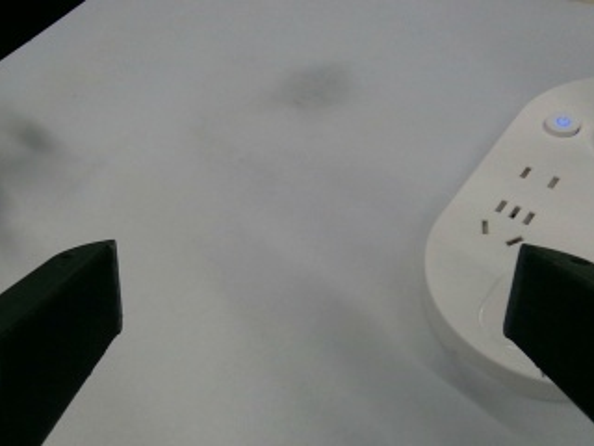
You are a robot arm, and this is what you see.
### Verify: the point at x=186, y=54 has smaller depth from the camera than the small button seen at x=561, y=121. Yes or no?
no

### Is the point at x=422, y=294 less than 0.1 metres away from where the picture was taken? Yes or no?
no

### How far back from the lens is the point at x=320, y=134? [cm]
Approximately 29.1 centimetres.

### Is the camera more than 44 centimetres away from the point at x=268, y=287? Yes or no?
no

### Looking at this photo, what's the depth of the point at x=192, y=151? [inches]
It's 12.3 inches away.

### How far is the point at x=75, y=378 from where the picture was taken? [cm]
I'd estimate 7.3 centimetres.

